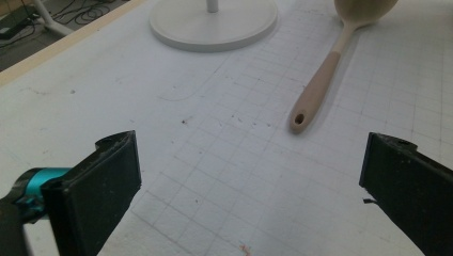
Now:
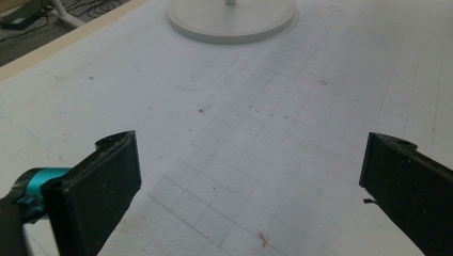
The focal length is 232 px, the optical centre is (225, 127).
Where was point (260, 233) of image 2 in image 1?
[242, 245]
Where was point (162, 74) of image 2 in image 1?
[145, 85]
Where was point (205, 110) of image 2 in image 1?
[188, 121]
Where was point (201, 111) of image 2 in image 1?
[184, 122]
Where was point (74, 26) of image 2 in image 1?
[62, 34]
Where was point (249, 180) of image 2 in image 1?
[231, 191]
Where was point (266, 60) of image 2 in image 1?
[249, 67]
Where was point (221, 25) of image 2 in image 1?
[204, 33]
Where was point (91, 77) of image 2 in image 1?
[73, 91]
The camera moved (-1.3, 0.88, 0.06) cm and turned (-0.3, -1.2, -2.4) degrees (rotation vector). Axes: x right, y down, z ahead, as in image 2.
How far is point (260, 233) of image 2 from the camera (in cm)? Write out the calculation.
Same point in image 1: (242, 245)
Lens distortion: small
With the camera's turn undone = (242, 245) rotated by (0.3, 1.2, 2.4) degrees = (242, 244)
Shift in x = 242 − 260 = -18 px
Pixels from centre = 242 − 225 = 17 px
Depth = (focal length × move right − pixels from centre × move ahead) ÷ shift = (232 × (-1.3) − 17 × 0.06) ÷ (-18) = (-301.6 − 1.02) ÷ (-18) = -302.62 ÷ (-18) = 16.8 cm
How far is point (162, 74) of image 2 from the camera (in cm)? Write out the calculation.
Same point in image 1: (145, 85)
Lens distortion: small
With the camera's turn undone = (145, 85) rotated by (0.3, 1.2, 2.4) degrees = (152, 81)
Shift in x = 152 − 162 = -10 px
Pixels from centre = 152 − 225 = -73 px
Depth = (focal length × move right − pixels from centre × move ahead) ÷ shift = (232 × (-1.3) − (-73) × 0.06) ÷ (-10) = (-301.6 − (-4.38)) ÷ (-10) = -297.22 ÷ (-10) = 29.7 cm
